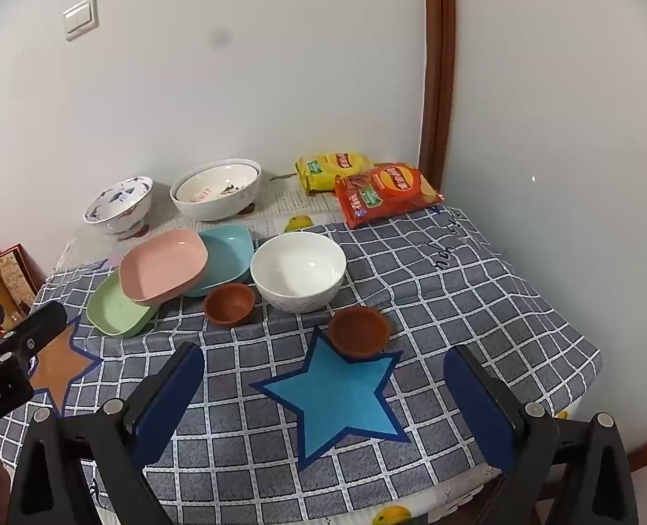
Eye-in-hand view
Operator: How far from the camera would you say the spot at x=311, y=239 is?
Robot: 16.5 inches
Operator: How far from the camera would you say the spot at x=242, y=411 is?
Robot: 11.2 inches
Operator: How far from the camera would you say the spot at x=281, y=336 is?
Robot: 14.2 inches
